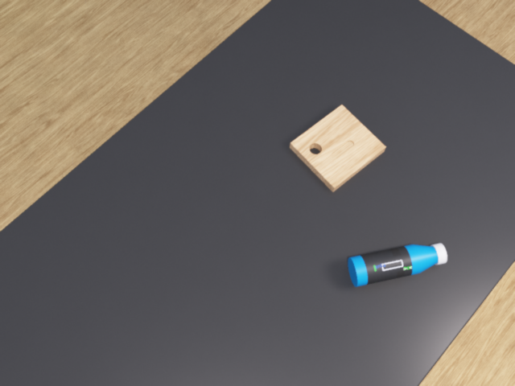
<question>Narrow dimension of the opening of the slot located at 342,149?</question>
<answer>0.5 inches</answer>
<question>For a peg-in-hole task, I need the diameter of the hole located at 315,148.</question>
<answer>0.8 inches</answer>
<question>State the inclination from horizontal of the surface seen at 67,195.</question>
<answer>0°</answer>
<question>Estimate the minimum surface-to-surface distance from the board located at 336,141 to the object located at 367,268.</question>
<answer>4.5 inches</answer>
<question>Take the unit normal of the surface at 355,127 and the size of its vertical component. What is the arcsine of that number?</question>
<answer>90°</answer>
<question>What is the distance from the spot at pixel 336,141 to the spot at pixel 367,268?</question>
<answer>8.8 inches</answer>
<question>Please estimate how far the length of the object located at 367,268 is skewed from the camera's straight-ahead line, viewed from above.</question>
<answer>74°</answer>
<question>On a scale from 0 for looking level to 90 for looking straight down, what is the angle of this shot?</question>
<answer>66°</answer>
